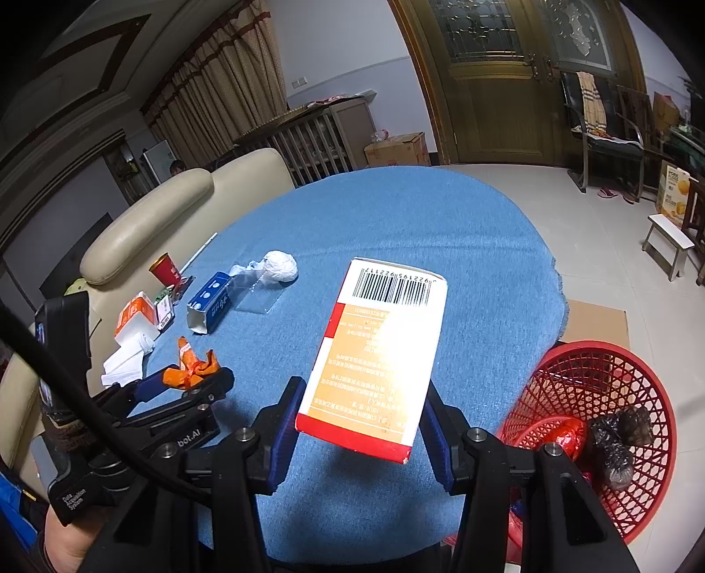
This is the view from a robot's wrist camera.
For the carton at pixel column 368, row 382, is its width over 18 millimetres?
yes
Estimate depth: the carton at pixel column 368, row 382. No need to be exact.
90 millimetres
